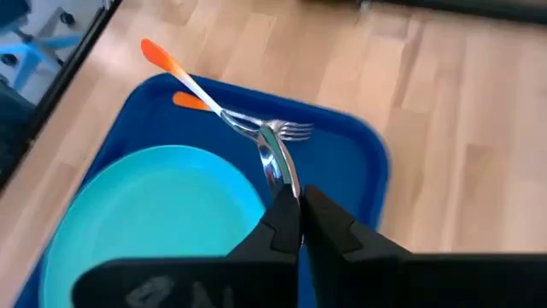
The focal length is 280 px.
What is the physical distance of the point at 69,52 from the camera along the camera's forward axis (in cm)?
44.5

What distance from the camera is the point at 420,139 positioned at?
34.0 centimetres

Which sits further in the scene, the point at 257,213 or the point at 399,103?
the point at 399,103

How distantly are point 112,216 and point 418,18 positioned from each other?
48.6 centimetres

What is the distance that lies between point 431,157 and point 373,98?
101 millimetres

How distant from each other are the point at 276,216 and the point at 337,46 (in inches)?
14.81

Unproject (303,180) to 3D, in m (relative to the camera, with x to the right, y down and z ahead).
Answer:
(0.037, 0.031, 0.337)

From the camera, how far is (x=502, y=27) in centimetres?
37.7

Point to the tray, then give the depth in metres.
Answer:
(360,171), 0.333 metres

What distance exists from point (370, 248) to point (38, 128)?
506mm

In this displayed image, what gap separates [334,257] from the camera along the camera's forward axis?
0.067 metres

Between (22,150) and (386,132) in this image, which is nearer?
(386,132)

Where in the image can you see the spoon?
(221, 112)

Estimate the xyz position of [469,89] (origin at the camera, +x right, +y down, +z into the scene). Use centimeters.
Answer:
(25.3, -8.5, 35.4)

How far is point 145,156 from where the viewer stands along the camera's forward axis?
332 millimetres

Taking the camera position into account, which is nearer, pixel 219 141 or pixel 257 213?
pixel 257 213

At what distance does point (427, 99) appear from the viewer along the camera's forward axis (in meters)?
0.356

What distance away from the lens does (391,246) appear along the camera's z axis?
0.062 m

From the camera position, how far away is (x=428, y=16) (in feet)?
1.303
